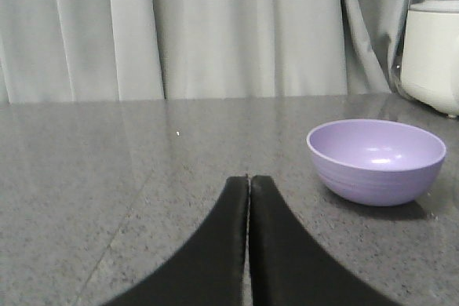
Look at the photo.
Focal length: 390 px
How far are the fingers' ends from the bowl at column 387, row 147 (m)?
Approximately 0.369m.

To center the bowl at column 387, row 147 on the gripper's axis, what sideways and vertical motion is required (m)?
Right: 0.163m, down: 0.135m.

